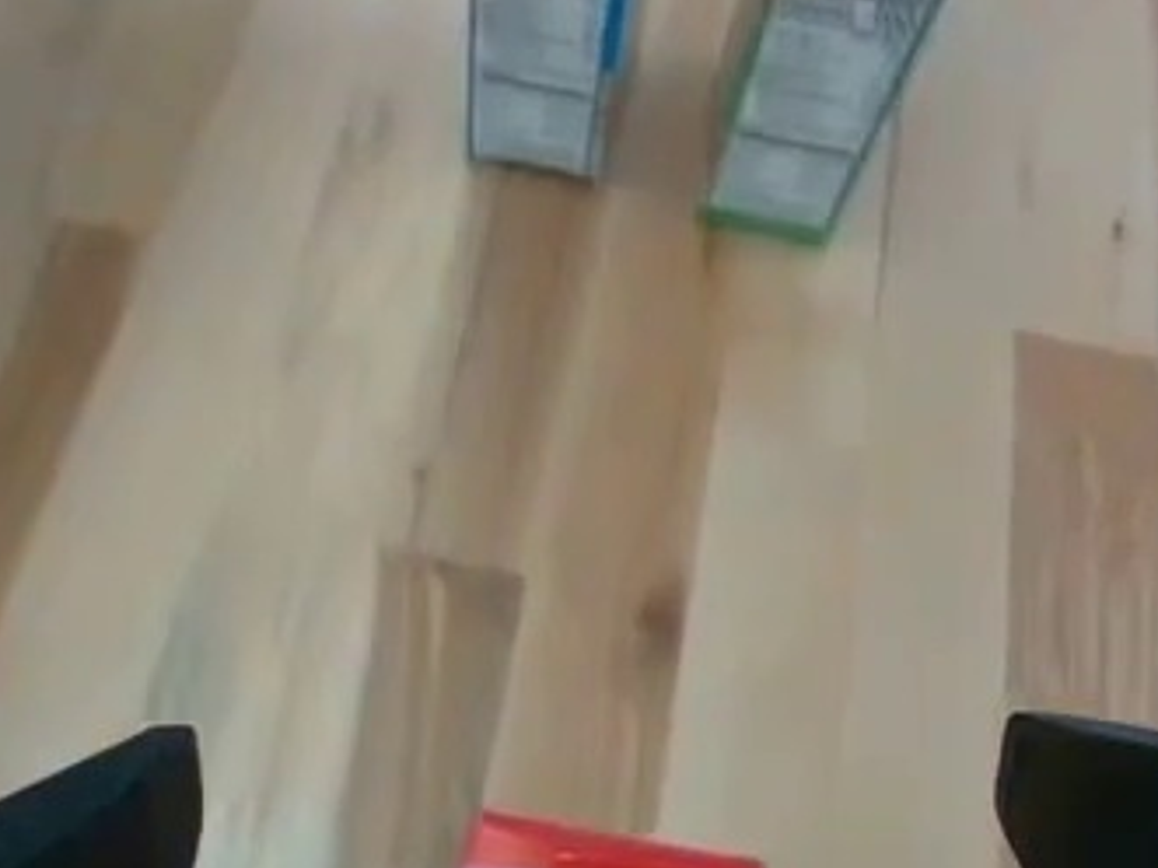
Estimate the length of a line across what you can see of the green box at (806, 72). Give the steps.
True span ≈ 4.8 cm
Endpoints: (730, 53), (896, 95)
Span in the image = √((896 − 730)² + (95 − 53)²) = 171 px
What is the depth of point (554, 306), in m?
0.365
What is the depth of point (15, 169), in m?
0.374
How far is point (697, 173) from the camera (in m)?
0.390
